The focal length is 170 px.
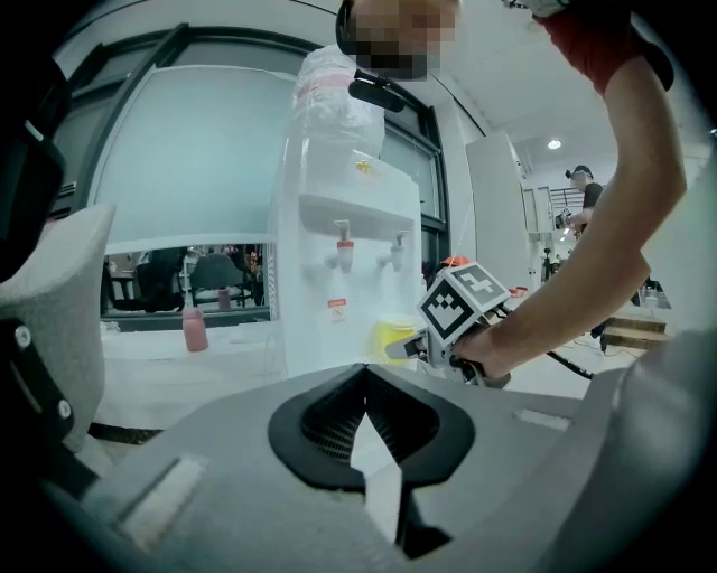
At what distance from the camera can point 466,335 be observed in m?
0.187

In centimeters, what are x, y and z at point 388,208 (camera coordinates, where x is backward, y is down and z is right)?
(-29.2, -13.4, 5.2)

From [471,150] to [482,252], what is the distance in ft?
3.204

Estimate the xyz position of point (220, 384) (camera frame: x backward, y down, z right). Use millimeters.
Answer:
(-337, 279, -377)

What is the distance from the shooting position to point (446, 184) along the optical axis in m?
1.419

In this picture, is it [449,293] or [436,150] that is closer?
[449,293]

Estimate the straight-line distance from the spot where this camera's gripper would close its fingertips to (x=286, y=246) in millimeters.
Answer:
173

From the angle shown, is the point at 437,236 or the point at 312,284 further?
the point at 437,236

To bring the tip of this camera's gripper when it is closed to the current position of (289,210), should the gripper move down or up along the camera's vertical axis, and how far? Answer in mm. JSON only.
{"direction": "up", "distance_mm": 147}

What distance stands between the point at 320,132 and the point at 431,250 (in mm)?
1568

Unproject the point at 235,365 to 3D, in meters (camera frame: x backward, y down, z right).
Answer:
(-0.405, 0.249, -0.367)

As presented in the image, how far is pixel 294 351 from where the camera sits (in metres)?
0.221

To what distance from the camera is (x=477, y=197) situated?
1199 mm

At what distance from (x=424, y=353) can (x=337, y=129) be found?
43.6 cm

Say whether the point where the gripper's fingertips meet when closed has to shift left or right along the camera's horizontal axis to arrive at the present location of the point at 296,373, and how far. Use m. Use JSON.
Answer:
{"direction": "left", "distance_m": 0.102}

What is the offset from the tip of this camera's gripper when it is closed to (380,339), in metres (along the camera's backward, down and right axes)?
(-0.225, 0.066, 0.034)

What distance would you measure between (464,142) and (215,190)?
2.023 m

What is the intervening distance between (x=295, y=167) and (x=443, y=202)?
64.76 inches

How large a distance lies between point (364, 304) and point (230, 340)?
560 millimetres

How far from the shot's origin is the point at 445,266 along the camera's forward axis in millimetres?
1392

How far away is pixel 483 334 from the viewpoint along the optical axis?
175 millimetres

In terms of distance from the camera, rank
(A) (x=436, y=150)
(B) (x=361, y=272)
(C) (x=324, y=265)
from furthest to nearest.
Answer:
1. (A) (x=436, y=150)
2. (B) (x=361, y=272)
3. (C) (x=324, y=265)

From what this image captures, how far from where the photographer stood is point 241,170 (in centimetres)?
65.8

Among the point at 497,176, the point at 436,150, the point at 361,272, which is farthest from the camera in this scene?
the point at 436,150

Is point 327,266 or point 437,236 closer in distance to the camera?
point 327,266

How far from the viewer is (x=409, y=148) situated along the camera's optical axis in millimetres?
1266

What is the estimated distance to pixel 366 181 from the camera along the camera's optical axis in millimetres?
261
